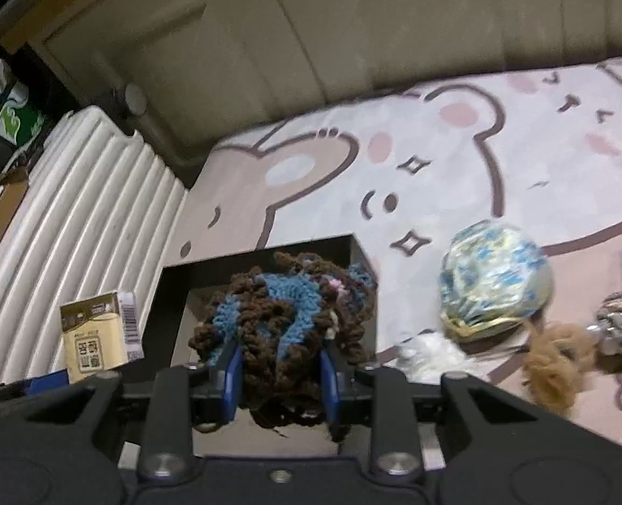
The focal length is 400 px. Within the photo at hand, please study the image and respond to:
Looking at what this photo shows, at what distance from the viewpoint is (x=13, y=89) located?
0.47 meters

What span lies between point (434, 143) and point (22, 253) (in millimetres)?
436

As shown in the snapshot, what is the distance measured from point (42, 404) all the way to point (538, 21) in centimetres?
55.8

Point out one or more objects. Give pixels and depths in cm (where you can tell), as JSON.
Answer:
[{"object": "tissue pack", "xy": [95, 335]}, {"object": "blue-patterned cloth cap", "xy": [497, 283], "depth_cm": 27.5}, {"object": "tan scrunchie", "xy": [555, 361], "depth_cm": 21.5}]

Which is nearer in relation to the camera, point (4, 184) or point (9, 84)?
point (4, 184)

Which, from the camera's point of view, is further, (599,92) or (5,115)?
(5,115)

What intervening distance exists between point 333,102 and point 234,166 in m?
0.16

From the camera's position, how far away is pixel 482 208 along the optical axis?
1.125 feet

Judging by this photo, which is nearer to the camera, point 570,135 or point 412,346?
point 412,346

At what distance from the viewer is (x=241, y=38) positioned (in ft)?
1.49

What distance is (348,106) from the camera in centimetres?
49.9

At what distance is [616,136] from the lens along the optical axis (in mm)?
321

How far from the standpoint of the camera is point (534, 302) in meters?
0.26

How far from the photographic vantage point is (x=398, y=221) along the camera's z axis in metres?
0.37

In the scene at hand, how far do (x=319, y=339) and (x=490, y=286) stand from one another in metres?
0.20

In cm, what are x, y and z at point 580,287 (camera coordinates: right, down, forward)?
(21.7, 2.8, 26.7)

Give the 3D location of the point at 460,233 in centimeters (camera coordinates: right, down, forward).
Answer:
(12.2, -1.5, 30.8)

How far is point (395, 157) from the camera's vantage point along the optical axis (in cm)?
42.0
